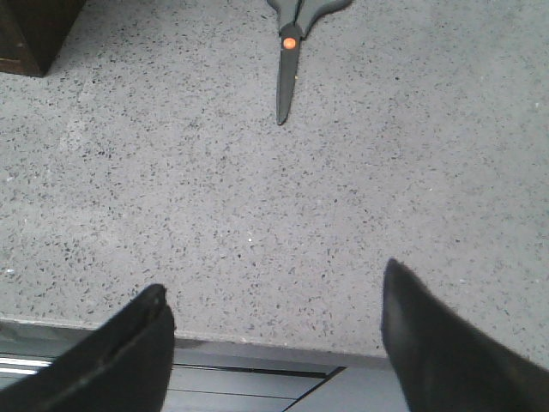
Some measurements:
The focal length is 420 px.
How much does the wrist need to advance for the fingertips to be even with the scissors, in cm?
About 29.7 centimeters
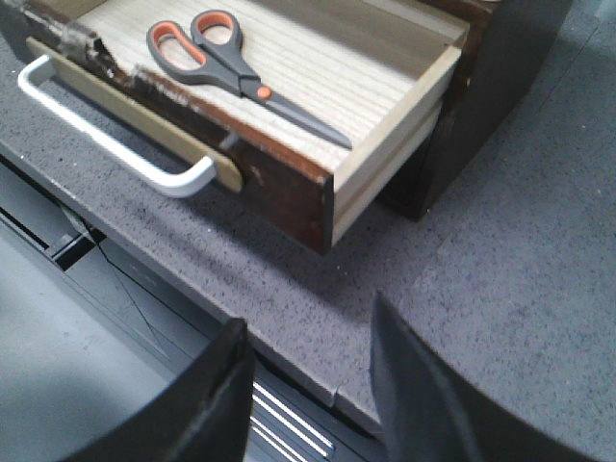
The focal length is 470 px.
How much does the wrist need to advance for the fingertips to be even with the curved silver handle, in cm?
About 16.6 centimeters
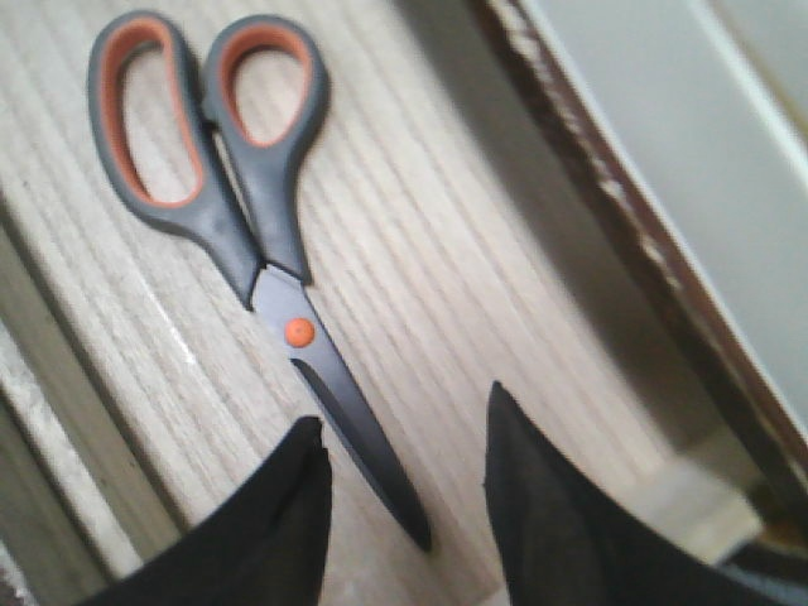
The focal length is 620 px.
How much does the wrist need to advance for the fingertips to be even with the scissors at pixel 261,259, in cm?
About 9.8 centimeters
